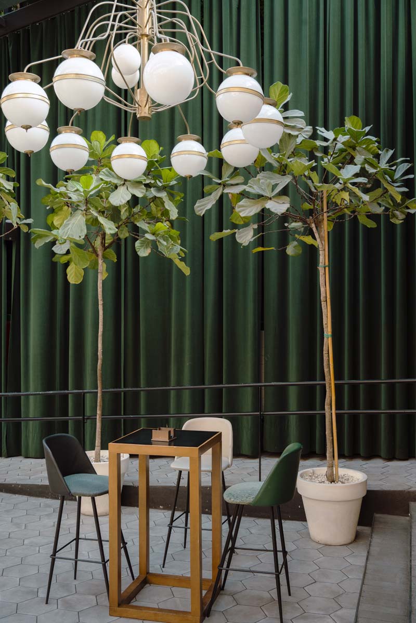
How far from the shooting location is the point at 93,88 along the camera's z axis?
2.14 m

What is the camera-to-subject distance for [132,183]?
3.65m

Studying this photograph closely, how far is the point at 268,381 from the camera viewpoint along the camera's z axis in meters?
5.49

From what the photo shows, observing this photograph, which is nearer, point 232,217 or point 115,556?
point 115,556

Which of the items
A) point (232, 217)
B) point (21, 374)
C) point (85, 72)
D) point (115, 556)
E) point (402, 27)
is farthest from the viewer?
point (21, 374)

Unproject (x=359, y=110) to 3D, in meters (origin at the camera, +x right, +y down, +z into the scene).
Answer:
(1.32, -1.76, 5.25)

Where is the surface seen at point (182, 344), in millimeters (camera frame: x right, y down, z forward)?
(-239, 318, 5691)

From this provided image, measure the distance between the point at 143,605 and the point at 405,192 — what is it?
12.8ft

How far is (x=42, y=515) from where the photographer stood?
14.1 feet

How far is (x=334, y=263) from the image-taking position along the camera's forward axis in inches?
209

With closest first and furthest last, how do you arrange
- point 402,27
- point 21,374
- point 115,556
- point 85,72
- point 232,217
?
point 85,72, point 115,556, point 232,217, point 402,27, point 21,374

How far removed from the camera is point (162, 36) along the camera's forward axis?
104 inches

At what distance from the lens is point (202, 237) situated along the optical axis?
225 inches

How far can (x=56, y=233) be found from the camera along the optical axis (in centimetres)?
370

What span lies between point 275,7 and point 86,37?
3.66 meters

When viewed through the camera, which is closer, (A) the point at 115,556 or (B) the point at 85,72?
(B) the point at 85,72

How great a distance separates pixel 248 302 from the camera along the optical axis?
551 cm

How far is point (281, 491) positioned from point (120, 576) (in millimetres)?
870

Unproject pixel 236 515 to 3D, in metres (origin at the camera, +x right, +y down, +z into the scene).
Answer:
(0.14, 1.01, 2.99)

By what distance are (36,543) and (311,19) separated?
4865mm

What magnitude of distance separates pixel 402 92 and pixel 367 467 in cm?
317

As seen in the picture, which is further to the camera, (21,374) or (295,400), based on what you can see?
(21,374)

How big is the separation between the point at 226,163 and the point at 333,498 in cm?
203
